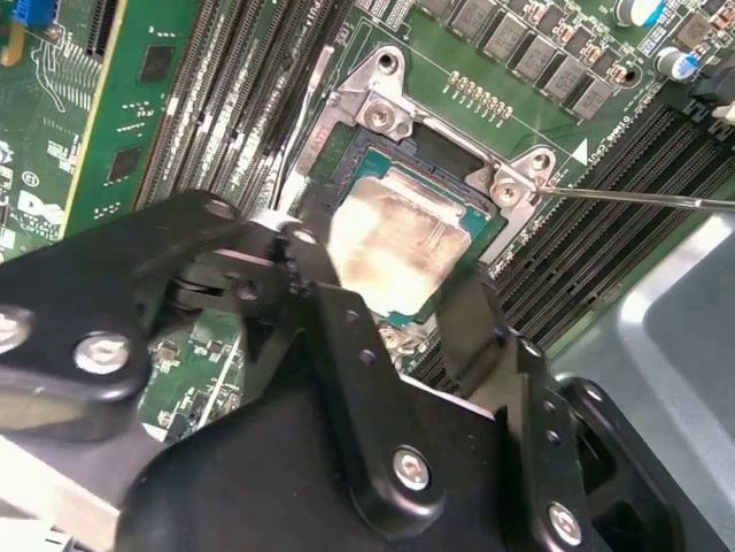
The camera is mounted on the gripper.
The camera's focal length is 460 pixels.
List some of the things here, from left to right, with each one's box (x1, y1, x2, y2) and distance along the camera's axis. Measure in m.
green motherboard: [0, 0, 735, 442], 0.135 m
black memory slot: [136, 0, 222, 208], 0.119 m
black memory slot: [163, 0, 247, 197], 0.120 m
black memory slot: [175, 0, 265, 187], 0.124 m
black memory slot: [218, 0, 334, 213], 0.126 m
black memory slot: [237, 2, 311, 135], 0.125 m
black memory slot: [263, 0, 354, 155], 0.136 m
metal CPU socket bracket: [295, 46, 556, 262], 0.128 m
grey metal panel: [551, 216, 735, 550], 0.150 m
cylindrical capacitor: [655, 47, 698, 82], 0.120 m

